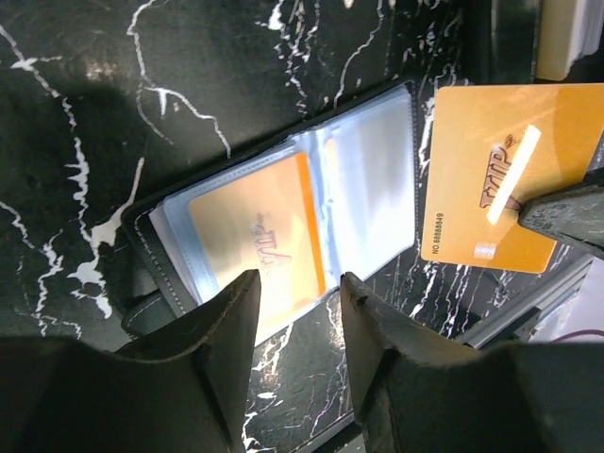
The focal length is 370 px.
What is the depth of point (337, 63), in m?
0.162
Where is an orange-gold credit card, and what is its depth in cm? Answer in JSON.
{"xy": [511, 145], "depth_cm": 13.1}
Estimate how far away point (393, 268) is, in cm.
25.6
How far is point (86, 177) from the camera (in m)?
0.120
